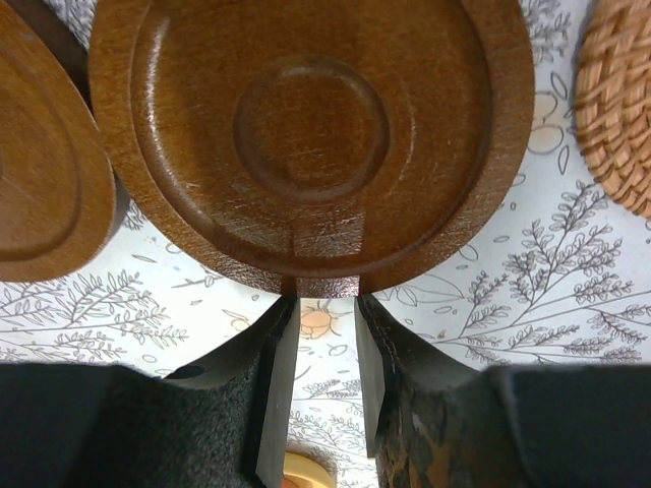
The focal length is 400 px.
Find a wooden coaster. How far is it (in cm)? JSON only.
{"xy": [319, 147], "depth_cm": 10.7}
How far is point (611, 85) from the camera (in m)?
0.094
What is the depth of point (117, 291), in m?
0.158
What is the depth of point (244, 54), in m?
0.094
